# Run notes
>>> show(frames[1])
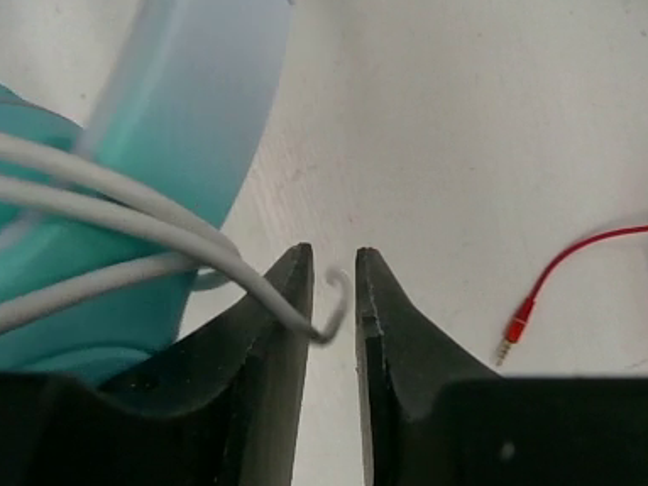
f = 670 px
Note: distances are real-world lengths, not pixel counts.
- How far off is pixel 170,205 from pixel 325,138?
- 23.6cm.
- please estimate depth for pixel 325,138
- 31.5cm.
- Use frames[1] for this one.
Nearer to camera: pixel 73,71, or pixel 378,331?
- Pixel 378,331.
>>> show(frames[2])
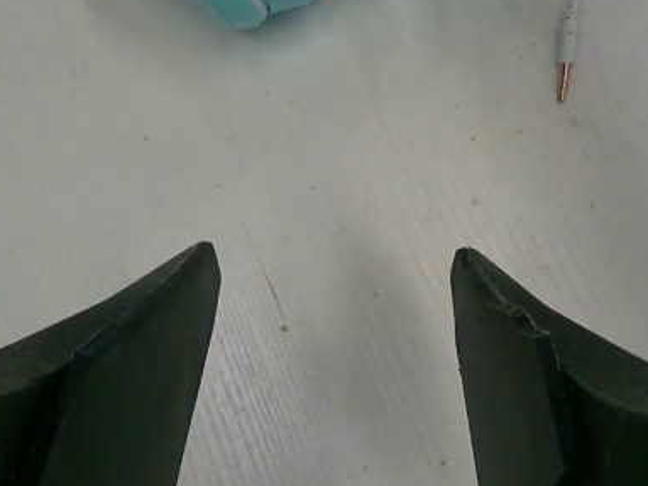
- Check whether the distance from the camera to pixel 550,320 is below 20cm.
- Yes.
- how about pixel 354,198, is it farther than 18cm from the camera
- Yes.
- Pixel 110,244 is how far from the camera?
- 25.4cm.
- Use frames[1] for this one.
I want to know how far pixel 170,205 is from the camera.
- 8.4cm.
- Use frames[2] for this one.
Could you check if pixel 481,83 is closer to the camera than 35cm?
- Yes.
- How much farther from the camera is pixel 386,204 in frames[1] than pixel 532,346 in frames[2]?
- 23.5cm.
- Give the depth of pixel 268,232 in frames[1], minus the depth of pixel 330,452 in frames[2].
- 7.5cm.
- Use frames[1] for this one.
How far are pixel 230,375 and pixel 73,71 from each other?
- 24.9cm.
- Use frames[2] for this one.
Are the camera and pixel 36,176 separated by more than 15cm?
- Yes.
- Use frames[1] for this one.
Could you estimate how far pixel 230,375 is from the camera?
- 7.9cm.
